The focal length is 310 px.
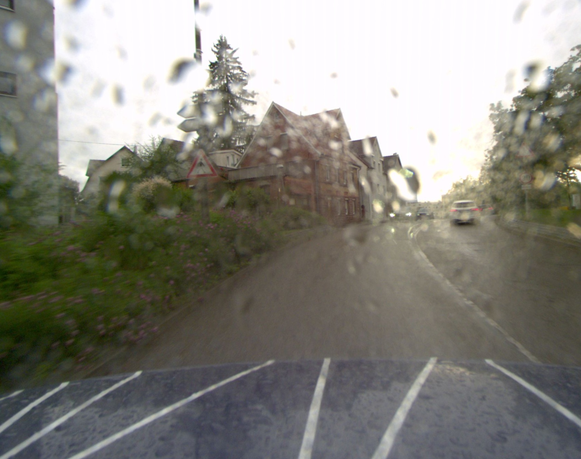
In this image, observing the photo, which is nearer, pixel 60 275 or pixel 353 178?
pixel 60 275

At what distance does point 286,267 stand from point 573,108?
43.3 feet

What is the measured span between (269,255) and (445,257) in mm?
5027

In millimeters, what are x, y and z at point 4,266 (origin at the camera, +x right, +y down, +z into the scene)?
(-3268, 402, 4161)

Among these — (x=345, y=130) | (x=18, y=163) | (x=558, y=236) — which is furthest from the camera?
(x=345, y=130)

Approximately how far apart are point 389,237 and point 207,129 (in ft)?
31.8

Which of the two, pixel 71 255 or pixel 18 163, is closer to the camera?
pixel 71 255

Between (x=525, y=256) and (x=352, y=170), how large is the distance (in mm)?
24110

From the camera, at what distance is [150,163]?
2610 cm

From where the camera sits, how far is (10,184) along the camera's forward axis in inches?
250

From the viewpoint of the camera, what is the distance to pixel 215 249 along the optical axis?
6.53m

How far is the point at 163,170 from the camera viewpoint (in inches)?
1055

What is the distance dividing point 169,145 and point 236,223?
2295 centimetres

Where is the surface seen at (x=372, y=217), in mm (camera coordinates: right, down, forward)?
(9794, -1471, 35914)

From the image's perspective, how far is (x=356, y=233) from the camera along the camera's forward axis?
1691cm

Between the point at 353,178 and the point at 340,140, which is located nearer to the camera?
the point at 340,140

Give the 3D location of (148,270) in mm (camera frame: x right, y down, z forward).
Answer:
(-2204, 629, 5401)

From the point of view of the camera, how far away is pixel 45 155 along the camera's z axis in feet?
36.2

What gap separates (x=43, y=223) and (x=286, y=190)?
15386mm

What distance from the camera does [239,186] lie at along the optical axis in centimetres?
2270

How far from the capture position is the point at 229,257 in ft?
23.8

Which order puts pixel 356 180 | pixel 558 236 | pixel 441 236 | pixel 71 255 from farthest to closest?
pixel 356 180
pixel 441 236
pixel 558 236
pixel 71 255

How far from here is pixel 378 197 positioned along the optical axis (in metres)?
38.3
